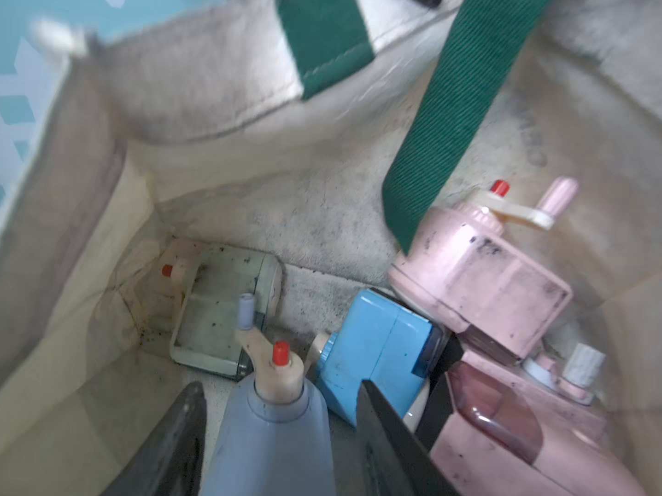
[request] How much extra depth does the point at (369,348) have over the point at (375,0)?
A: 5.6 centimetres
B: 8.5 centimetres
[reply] B
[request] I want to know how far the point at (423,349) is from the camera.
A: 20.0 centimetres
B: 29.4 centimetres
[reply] A
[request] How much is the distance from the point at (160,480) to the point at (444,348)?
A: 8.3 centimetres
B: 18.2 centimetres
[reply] B
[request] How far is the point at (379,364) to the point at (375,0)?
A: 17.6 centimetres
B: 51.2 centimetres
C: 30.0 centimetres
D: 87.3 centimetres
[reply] A
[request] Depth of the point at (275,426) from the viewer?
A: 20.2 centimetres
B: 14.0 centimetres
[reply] B
